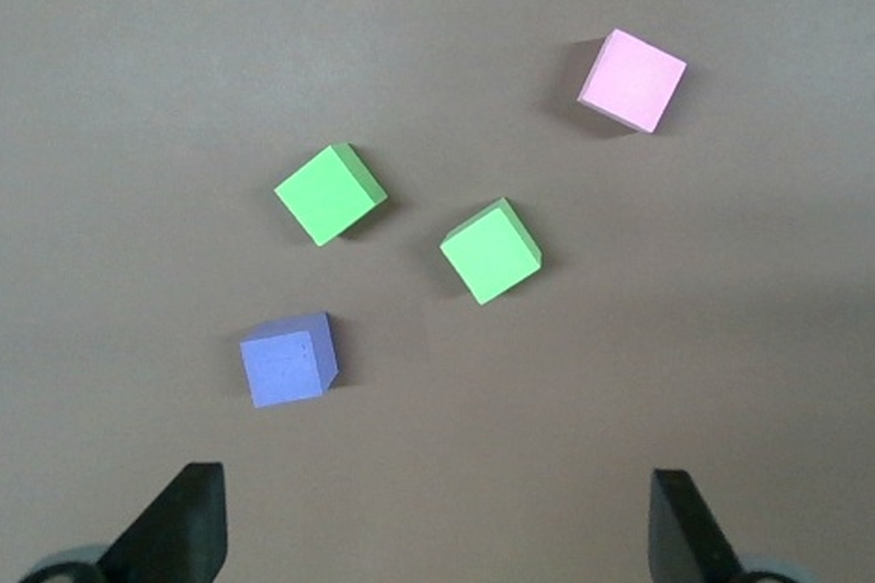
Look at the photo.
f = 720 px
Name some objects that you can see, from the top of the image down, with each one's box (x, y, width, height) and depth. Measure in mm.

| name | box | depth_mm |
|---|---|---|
| pink cube | [579, 30, 108, 102] | 563 |
| green cube | [276, 143, 111, 103] | 584 |
| green cube | [441, 199, 101, 105] | 585 |
| blue cube | [240, 313, 99, 95] | 613 |

